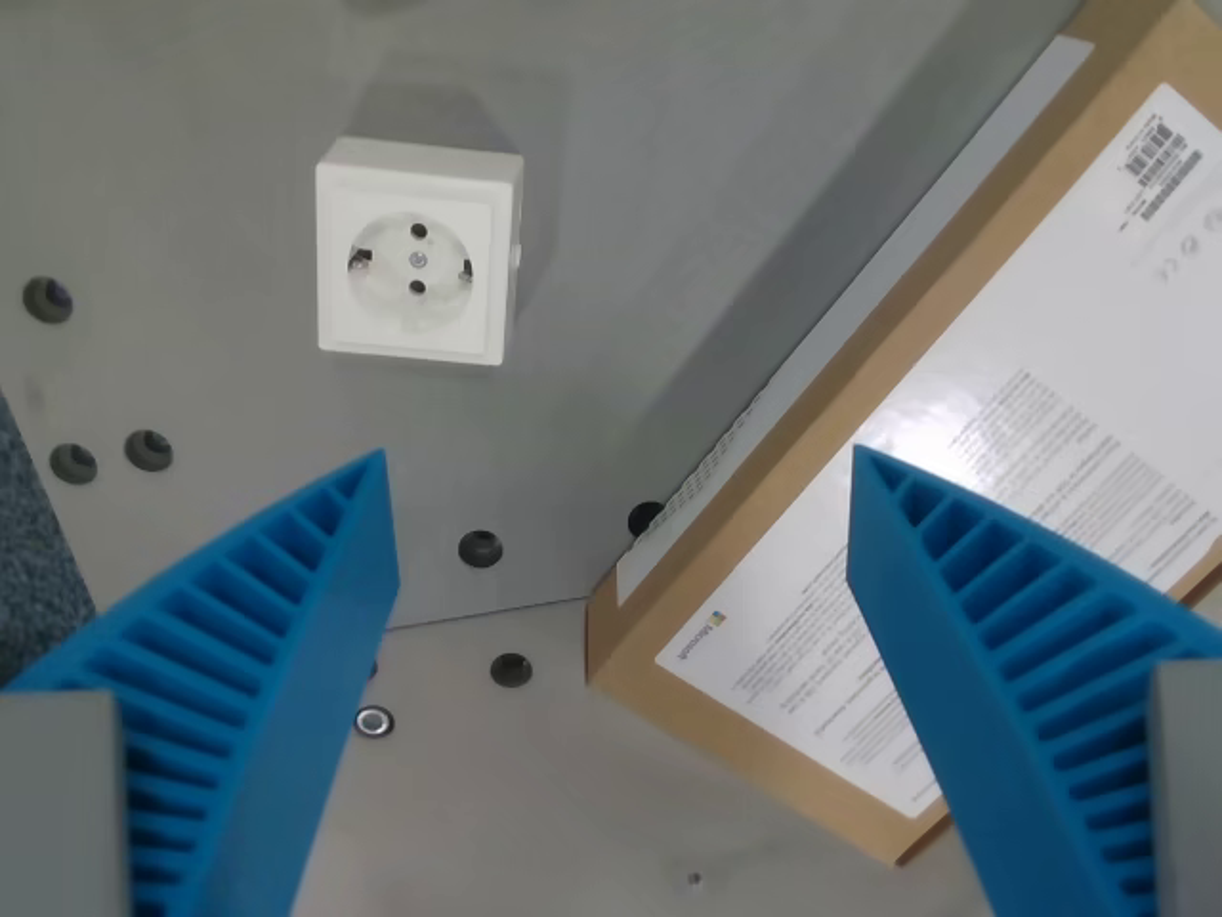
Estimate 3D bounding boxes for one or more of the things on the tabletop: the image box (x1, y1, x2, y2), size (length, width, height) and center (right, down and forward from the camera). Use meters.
1. white power socket: [315, 136, 523, 365]; [0.063, 0.063, 0.049]; [-0.062, -0.072, 0.393] m

